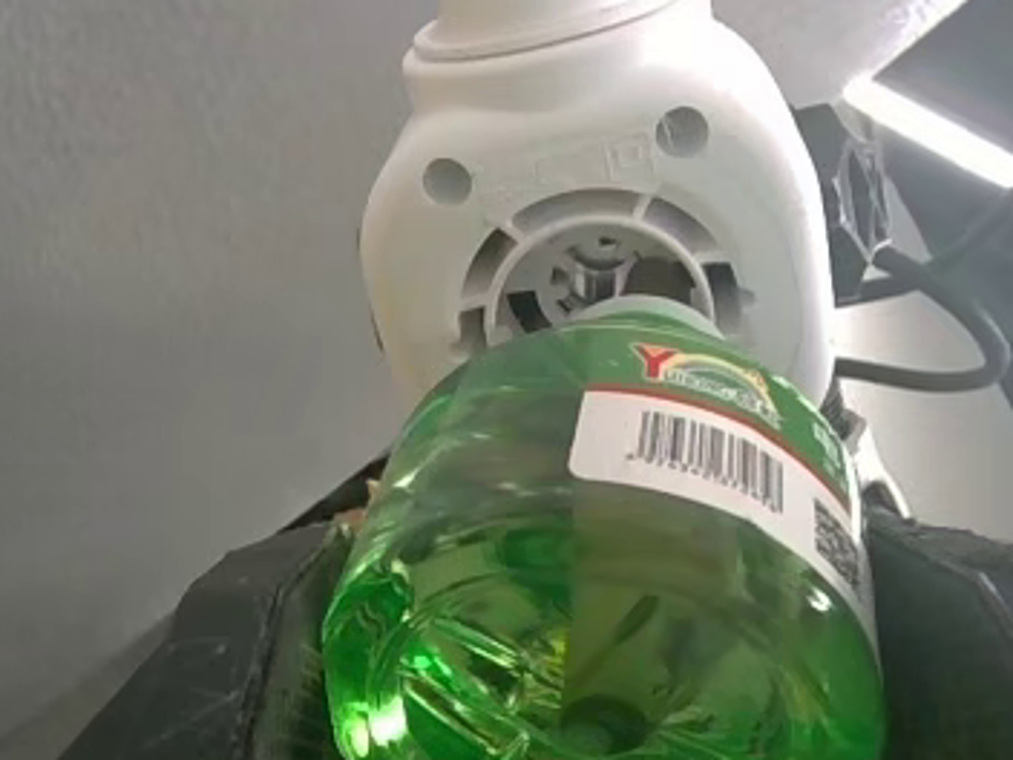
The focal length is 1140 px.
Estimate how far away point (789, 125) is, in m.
0.129
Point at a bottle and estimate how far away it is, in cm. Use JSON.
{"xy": [600, 646], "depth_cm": 8.5}
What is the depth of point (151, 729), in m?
0.069
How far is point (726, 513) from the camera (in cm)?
7.8
